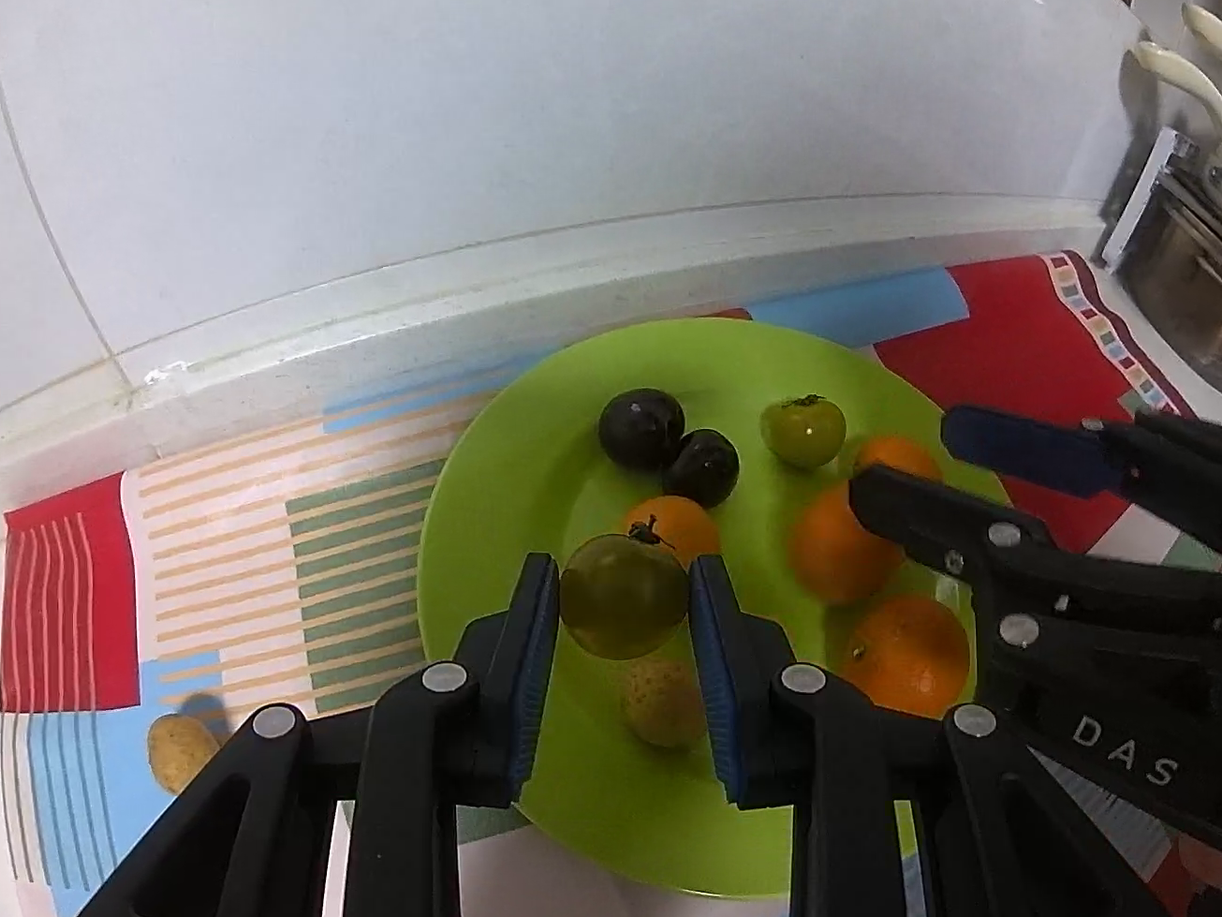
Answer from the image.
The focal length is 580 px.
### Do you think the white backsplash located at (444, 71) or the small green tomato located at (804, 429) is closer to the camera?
the white backsplash

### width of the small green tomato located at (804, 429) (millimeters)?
32 millimeters

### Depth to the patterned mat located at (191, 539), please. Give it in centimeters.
17.3 centimeters

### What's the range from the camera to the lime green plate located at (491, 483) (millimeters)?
188 millimeters

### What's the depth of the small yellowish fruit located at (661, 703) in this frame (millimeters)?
139 millimeters

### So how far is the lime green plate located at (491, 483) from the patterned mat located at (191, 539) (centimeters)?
12.6 centimeters

